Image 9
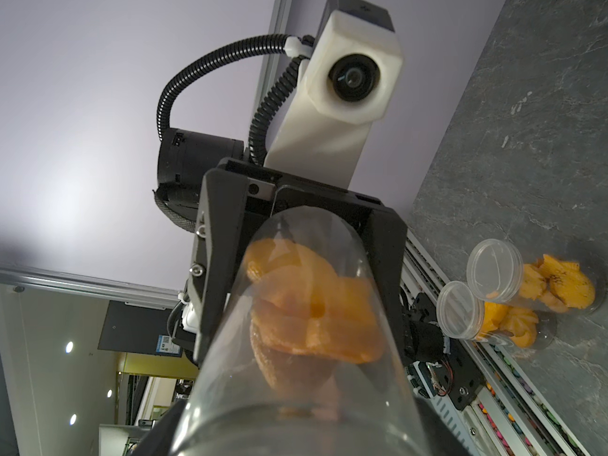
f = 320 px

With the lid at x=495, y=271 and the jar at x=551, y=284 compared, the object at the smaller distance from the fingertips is the lid.
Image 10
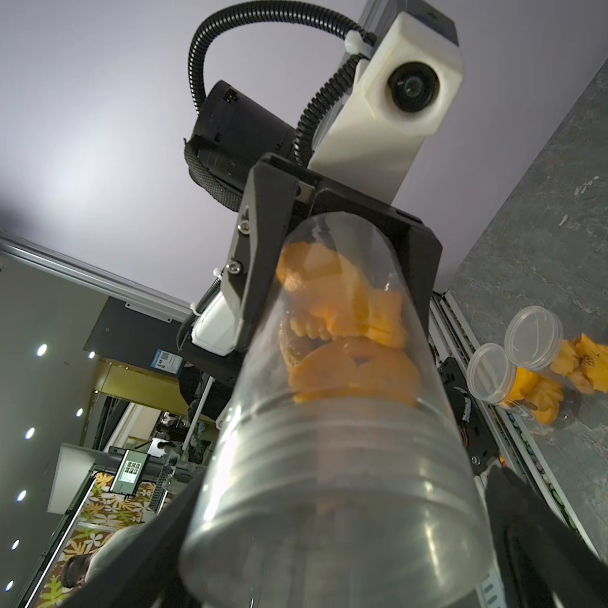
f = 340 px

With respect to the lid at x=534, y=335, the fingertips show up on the left side of the frame.
